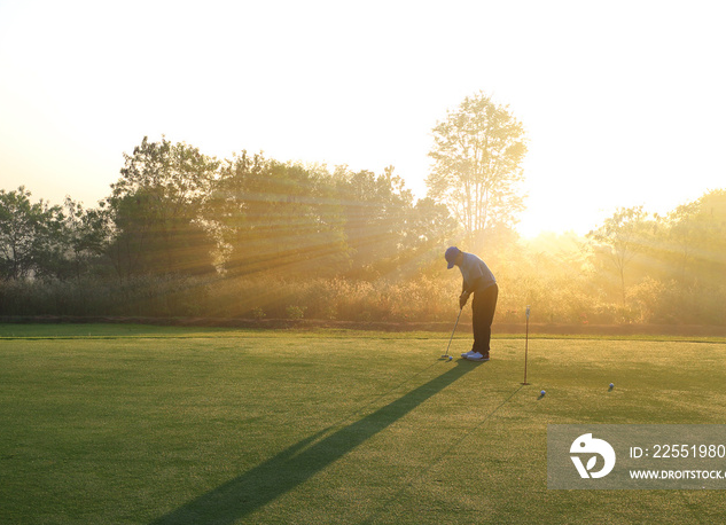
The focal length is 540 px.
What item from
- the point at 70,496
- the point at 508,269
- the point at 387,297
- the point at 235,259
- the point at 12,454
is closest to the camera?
the point at 70,496

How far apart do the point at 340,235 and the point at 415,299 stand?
2314 cm

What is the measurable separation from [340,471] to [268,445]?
0.91 metres

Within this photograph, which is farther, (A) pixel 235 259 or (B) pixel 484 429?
(A) pixel 235 259

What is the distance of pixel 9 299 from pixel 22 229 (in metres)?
39.4

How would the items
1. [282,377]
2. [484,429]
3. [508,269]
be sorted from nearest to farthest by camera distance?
1. [484,429]
2. [282,377]
3. [508,269]

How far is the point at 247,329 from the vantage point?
19.6 meters

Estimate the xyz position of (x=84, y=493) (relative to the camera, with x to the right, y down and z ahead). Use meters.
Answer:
(-1.88, 1.56, 3.64)

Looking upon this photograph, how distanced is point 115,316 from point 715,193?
4244cm

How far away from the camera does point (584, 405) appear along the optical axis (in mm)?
6253

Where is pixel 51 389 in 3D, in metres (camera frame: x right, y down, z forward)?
(-4.01, 1.63, 6.95)

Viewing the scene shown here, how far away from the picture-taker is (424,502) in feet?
11.4

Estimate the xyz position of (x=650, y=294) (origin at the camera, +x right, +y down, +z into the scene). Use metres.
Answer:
(12.84, 1.41, 24.02)

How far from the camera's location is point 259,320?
20.7 m

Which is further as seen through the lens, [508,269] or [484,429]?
[508,269]

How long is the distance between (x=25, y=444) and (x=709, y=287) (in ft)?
101

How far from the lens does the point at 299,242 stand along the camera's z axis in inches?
1586

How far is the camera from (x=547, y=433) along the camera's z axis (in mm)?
5067

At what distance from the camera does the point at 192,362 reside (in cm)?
927

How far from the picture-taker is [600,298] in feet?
84.1

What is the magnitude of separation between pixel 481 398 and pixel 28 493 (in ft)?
15.5

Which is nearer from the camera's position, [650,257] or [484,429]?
[484,429]

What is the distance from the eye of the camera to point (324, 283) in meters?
24.1
